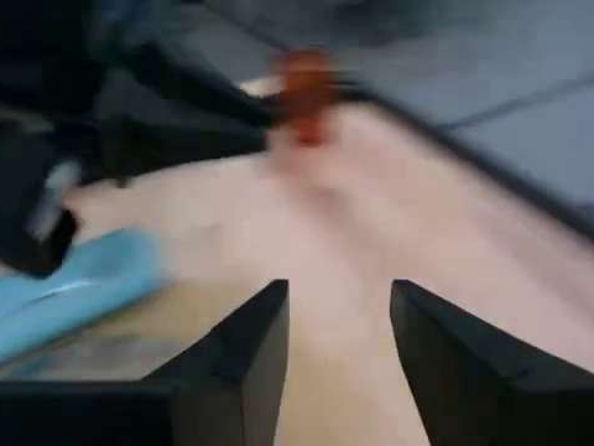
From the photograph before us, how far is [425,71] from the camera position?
108.39 inches

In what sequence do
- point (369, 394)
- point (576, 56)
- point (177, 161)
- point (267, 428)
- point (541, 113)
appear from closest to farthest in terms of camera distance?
point (267, 428) → point (177, 161) → point (369, 394) → point (541, 113) → point (576, 56)

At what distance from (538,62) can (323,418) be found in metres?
3.080

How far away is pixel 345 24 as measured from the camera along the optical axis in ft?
11.056

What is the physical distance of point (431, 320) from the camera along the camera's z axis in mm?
80

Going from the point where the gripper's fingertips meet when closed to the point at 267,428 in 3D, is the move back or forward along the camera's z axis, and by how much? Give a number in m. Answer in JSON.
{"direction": "back", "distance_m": 0.033}

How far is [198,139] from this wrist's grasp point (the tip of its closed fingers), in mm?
122

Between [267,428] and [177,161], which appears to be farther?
[177,161]

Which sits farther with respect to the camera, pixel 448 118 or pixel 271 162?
pixel 448 118

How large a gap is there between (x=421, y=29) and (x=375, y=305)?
10.989ft

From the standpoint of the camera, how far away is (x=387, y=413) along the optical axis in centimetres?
29.6

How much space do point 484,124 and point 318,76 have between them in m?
1.960

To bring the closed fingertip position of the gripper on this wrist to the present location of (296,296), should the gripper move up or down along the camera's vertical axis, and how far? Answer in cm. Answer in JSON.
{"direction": "down", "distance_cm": 5.2}

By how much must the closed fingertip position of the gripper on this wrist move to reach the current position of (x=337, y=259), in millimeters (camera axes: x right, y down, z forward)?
(30, 19, 311)

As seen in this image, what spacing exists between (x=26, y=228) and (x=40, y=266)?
29 mm

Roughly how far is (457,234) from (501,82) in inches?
100.50

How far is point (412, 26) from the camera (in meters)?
3.191

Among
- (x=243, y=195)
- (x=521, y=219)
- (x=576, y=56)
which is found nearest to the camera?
(x=521, y=219)

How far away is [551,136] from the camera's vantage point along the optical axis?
2054 millimetres

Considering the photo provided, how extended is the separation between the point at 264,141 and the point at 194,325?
22.2cm

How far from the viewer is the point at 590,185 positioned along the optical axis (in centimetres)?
173.8

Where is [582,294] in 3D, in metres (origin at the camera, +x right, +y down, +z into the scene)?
(0.261, 0.065, 0.361)

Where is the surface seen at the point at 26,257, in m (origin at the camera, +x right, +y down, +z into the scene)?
(-0.111, 0.014, 0.165)

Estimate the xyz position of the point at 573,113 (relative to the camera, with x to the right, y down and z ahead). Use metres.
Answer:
(1.557, -0.617, 2.224)

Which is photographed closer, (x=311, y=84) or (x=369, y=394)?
(x=369, y=394)

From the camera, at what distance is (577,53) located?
258.1cm

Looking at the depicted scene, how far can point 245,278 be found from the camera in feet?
1.343
